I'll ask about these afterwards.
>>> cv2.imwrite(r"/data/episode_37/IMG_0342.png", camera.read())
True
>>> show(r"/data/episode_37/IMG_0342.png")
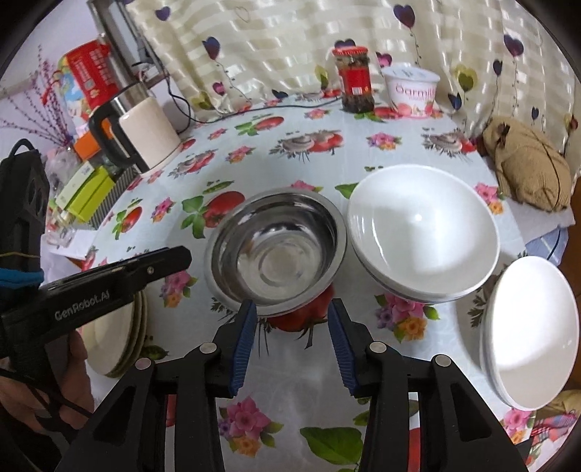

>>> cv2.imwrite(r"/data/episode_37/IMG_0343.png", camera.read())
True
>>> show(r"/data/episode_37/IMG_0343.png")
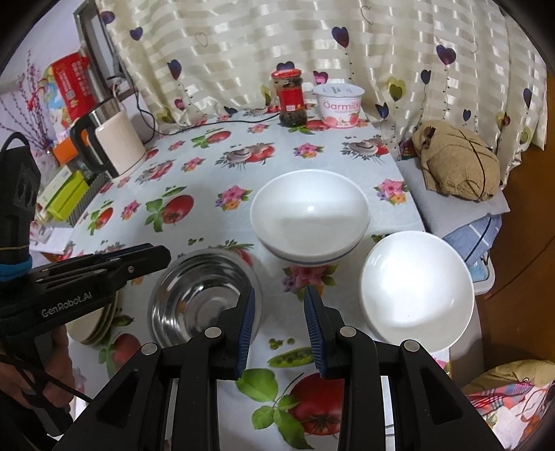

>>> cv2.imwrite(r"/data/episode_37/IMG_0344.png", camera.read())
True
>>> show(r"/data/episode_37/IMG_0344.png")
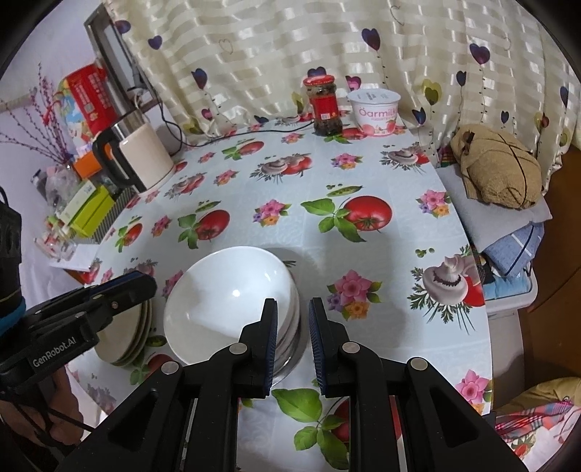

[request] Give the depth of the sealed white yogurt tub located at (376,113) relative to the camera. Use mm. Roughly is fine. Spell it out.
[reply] Three hundred fifty-eight millimetres.
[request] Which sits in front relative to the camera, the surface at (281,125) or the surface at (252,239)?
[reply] The surface at (252,239).
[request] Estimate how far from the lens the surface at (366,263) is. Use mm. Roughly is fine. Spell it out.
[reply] Two hundred forty-four millimetres.
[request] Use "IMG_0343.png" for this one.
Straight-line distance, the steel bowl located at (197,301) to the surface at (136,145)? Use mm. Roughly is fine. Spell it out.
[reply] Five hundred twenty millimetres.
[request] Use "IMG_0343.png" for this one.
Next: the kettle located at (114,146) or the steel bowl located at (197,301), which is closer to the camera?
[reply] The steel bowl.
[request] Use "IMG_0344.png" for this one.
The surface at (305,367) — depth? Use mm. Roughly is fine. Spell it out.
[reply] One hundred ninety-four millimetres.
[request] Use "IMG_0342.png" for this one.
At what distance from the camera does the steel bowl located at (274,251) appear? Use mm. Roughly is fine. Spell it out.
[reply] Two hundred twenty-nine millimetres.
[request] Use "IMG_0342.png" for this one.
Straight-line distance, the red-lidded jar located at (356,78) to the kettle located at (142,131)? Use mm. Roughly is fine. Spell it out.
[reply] Four hundred sixty-four millimetres.
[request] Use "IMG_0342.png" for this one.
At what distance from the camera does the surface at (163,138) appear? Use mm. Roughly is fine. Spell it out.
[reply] Four hundred thirty millimetres.
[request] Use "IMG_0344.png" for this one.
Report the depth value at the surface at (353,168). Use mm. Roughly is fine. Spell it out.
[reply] Three hundred fifty-four millimetres.
